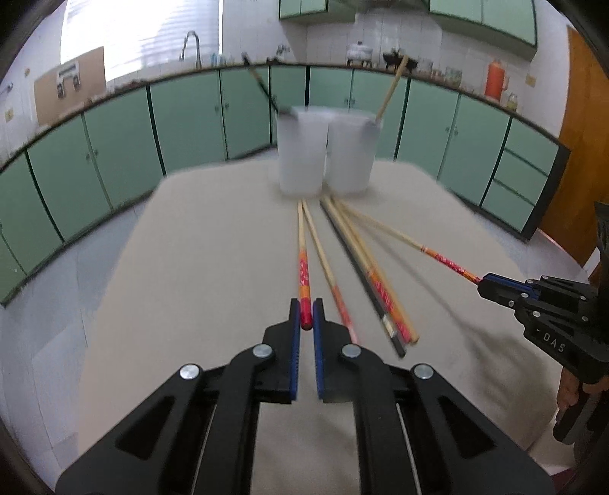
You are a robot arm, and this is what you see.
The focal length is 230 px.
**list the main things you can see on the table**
chopsticks, two white cups

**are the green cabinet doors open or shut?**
shut

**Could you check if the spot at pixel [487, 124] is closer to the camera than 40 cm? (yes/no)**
no

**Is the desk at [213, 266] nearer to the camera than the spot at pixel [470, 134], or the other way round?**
the desk at [213, 266]

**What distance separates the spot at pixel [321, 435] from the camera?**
12.5 cm

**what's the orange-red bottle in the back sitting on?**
It's on the countertop above the green cabinets.

